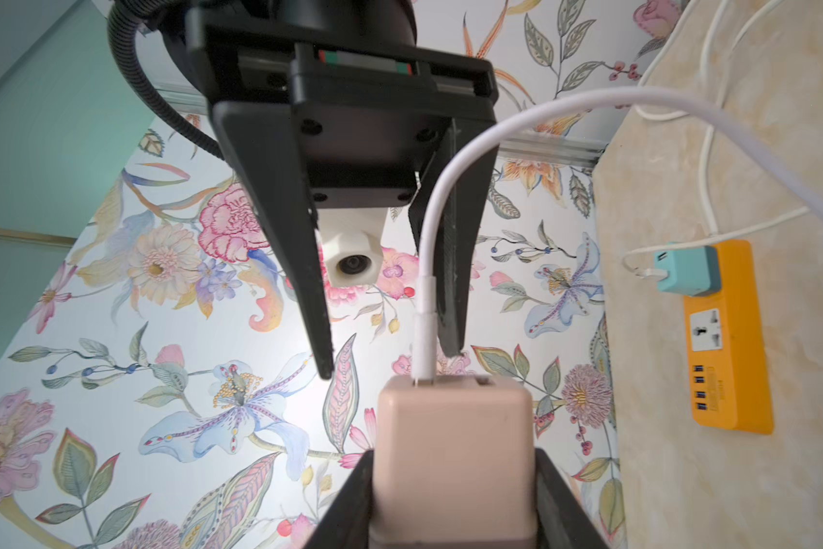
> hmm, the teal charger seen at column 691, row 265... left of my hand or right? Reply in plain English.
The teal charger seen at column 691, row 265 is positioned to the gripper's right.
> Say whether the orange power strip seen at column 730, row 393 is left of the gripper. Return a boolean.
false
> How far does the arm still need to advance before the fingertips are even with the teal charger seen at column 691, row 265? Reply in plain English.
Depth-wise, along the approach, the teal charger seen at column 691, row 265 lies in front of the fingers by 200 mm.
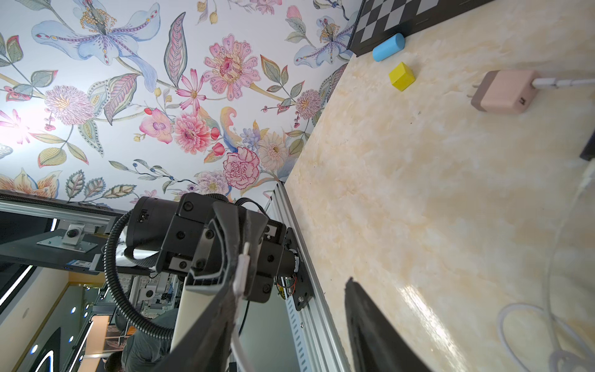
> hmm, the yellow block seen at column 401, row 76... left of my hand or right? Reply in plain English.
The yellow block seen at column 401, row 76 is positioned to the gripper's right.
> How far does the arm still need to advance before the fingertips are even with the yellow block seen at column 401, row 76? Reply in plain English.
Depth-wise, along the approach, the yellow block seen at column 401, row 76 lies in front of the fingers by 345 mm.
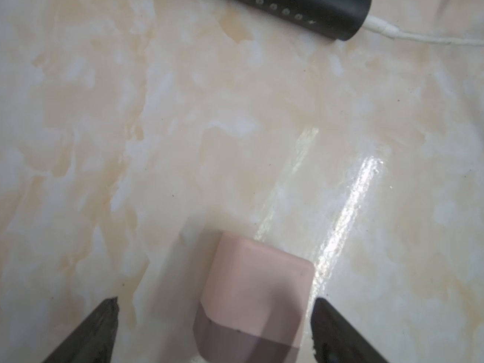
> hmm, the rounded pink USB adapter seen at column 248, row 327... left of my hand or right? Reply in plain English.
The rounded pink USB adapter seen at column 248, row 327 is positioned to the gripper's right.
